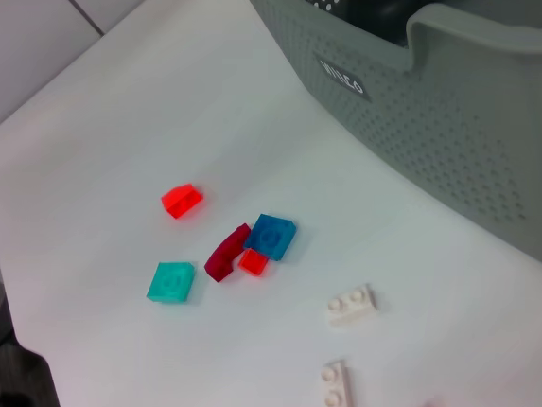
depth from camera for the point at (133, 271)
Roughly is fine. about 515 mm
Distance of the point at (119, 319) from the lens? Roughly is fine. about 490 mm
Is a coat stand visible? no
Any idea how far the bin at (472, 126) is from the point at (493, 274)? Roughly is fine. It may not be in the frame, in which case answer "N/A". about 128 mm
